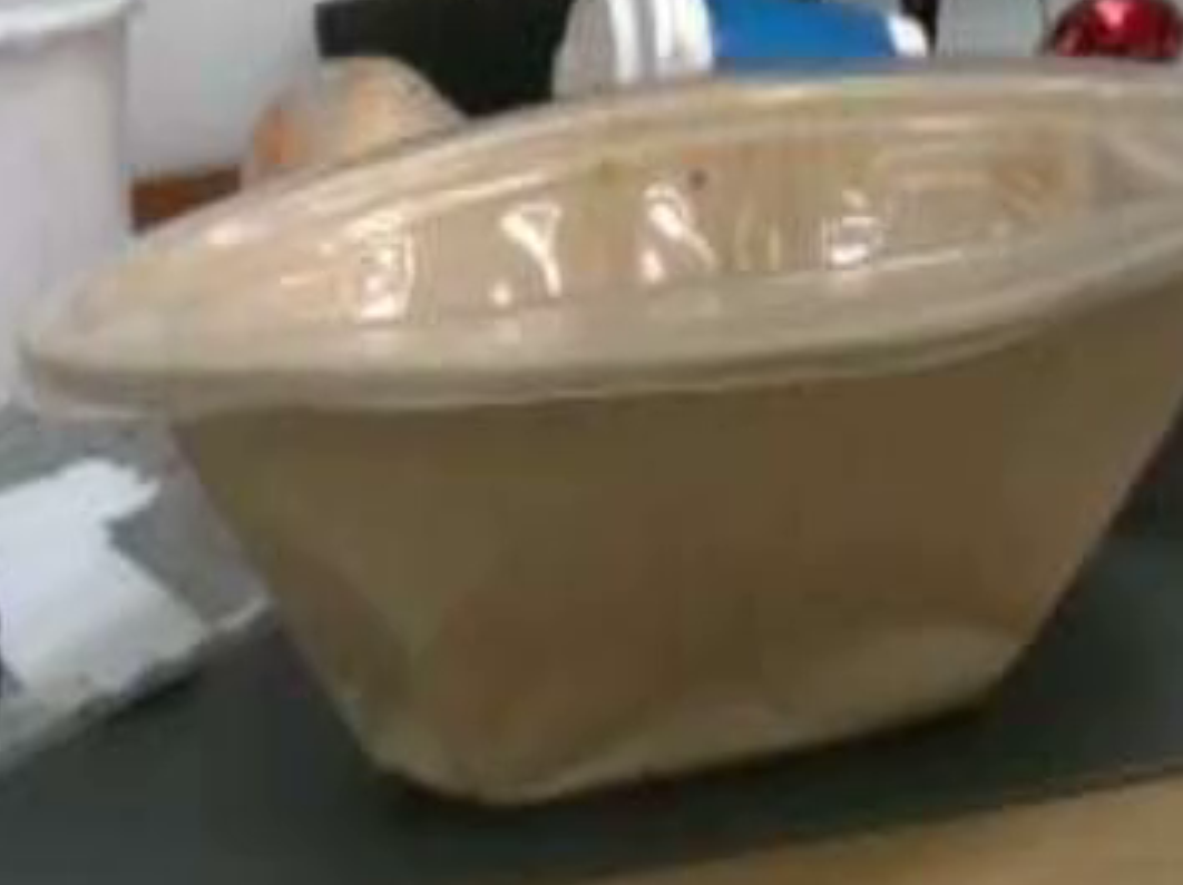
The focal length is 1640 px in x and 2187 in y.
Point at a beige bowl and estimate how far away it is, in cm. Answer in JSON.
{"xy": [673, 425], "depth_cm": 19.6}
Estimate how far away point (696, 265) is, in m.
0.298
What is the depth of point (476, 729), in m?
0.227
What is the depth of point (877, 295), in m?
0.184
